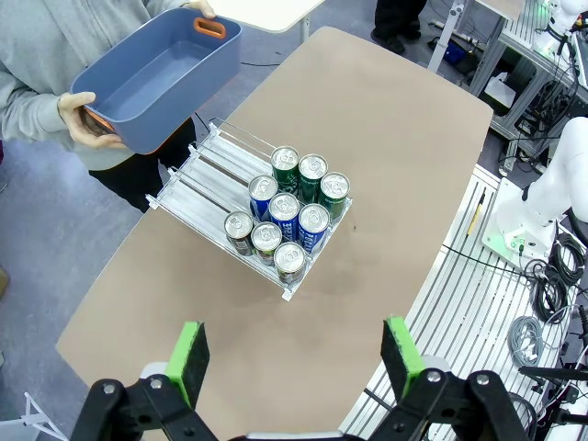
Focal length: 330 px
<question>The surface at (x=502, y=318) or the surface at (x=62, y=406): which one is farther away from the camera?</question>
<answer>The surface at (x=62, y=406), it's more distant.</answer>
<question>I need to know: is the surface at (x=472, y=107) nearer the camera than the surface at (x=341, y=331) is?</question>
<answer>no</answer>
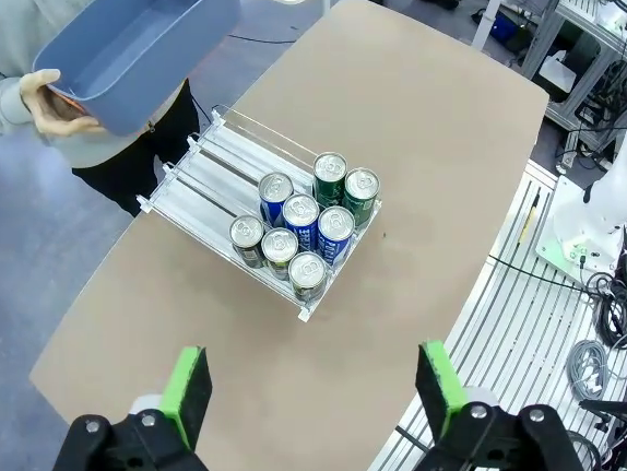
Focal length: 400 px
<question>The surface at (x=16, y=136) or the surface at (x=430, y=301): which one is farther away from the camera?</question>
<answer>The surface at (x=16, y=136), it's more distant.</answer>
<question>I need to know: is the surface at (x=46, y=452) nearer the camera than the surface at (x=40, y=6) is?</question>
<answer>no</answer>
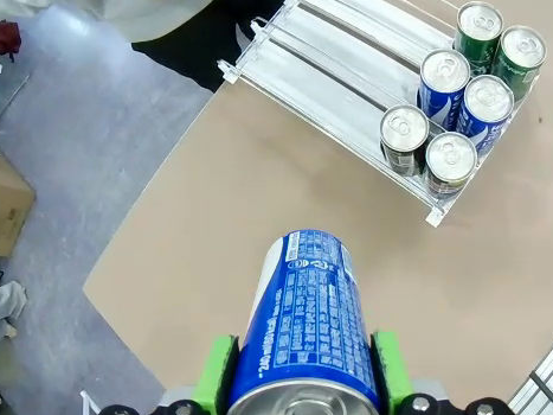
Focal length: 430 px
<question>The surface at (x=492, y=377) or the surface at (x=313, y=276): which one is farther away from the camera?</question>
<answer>The surface at (x=492, y=377), it's more distant.</answer>
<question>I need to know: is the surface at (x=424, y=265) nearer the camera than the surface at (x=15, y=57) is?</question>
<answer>yes</answer>
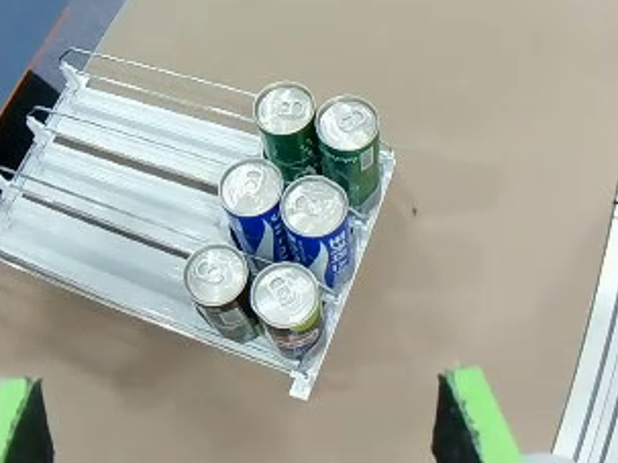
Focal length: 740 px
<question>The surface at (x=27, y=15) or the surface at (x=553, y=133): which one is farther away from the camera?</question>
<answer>The surface at (x=553, y=133), it's more distant.</answer>
